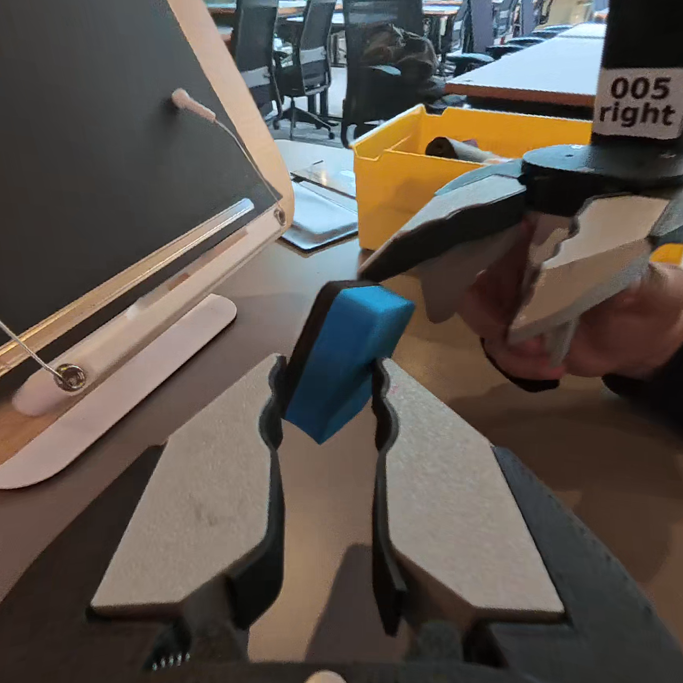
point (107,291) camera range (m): 0.211
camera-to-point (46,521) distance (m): 0.214
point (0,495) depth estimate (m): 0.226
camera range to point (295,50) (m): 3.499
